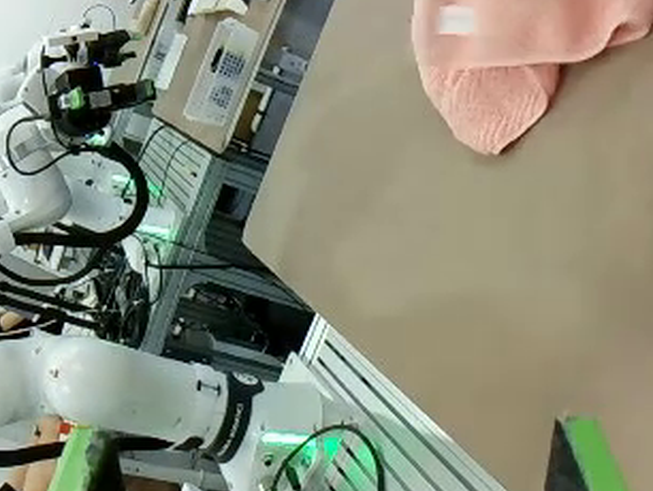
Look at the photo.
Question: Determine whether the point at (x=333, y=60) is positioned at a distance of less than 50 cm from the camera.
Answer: No

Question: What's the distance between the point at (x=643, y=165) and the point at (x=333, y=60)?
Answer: 63.2 cm

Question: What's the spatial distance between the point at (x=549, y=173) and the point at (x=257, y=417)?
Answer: 57.2 cm

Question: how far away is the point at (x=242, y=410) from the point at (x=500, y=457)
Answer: 52.2 cm

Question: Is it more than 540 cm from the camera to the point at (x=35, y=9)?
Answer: No

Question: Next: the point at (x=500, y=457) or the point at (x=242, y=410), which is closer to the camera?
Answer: The point at (x=500, y=457)

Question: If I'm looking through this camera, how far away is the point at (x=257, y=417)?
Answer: 102.4 cm

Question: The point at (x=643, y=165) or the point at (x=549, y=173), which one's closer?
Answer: The point at (x=643, y=165)

